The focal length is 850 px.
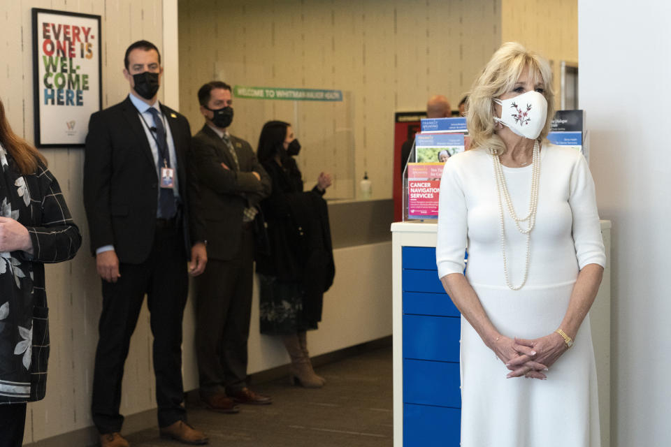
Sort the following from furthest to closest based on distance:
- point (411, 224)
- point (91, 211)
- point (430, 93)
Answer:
point (430, 93)
point (91, 211)
point (411, 224)

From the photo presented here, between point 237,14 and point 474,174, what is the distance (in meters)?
5.44

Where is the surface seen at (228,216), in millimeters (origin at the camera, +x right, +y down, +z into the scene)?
(-609, -38, 4852)

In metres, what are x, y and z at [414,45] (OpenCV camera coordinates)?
(0.74, -1.68, 8.00)

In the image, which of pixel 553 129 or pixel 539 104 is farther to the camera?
pixel 553 129

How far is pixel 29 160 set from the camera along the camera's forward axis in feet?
9.02

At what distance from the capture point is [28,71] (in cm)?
397

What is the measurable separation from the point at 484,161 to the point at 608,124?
3.78 ft

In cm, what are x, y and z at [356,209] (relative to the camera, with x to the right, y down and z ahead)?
(16, -11, 641)

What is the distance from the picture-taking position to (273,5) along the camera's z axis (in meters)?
7.55

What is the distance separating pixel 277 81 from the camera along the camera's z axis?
7492mm

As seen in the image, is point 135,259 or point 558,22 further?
point 558,22

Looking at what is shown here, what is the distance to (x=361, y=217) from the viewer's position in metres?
6.45

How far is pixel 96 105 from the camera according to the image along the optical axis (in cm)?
427

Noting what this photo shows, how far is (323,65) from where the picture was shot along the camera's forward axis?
7906 mm

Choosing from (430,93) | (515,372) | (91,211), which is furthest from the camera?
(430,93)

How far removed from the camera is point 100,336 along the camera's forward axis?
13.5ft

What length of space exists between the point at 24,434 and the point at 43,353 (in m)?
1.40

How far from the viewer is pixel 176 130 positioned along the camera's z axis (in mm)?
4281

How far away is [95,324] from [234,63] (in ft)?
10.0

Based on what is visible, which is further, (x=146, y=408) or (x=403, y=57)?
(x=403, y=57)

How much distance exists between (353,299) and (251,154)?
5.17ft

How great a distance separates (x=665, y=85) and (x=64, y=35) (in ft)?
8.96
